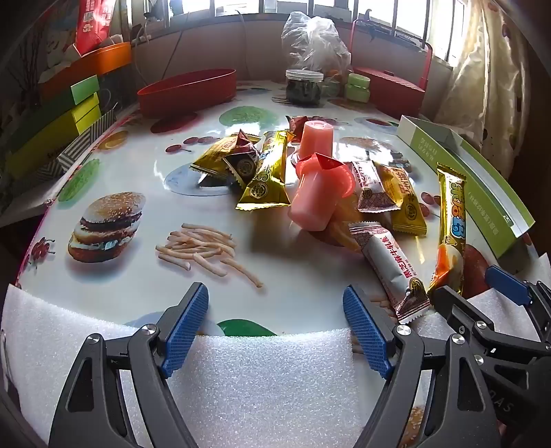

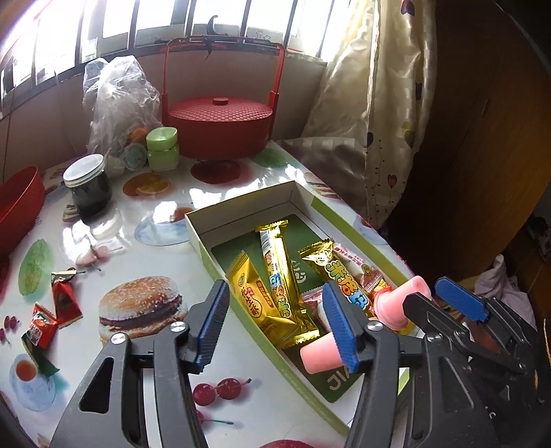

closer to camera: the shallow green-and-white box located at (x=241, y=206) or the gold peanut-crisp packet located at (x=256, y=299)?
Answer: gold peanut-crisp packet
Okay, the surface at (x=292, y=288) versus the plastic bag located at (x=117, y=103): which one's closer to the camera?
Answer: surface at (x=292, y=288)
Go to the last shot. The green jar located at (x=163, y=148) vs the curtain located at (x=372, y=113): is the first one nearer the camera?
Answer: yes
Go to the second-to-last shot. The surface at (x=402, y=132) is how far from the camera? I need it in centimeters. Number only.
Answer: 25.7
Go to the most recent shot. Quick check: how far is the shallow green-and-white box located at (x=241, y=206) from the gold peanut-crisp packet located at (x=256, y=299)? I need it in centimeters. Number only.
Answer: 12.0
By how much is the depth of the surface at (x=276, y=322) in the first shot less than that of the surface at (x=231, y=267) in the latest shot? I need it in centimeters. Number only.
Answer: 7.1
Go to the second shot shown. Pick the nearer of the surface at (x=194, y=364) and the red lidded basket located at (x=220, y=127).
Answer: surface at (x=194, y=364)
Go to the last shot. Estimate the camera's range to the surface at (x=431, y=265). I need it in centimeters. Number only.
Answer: 68.4
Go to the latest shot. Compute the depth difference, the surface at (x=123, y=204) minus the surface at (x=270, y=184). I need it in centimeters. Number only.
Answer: -8.4
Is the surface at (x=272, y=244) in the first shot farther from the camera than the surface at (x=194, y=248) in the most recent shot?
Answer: no
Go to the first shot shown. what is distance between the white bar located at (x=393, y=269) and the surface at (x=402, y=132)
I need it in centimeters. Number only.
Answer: 26.1
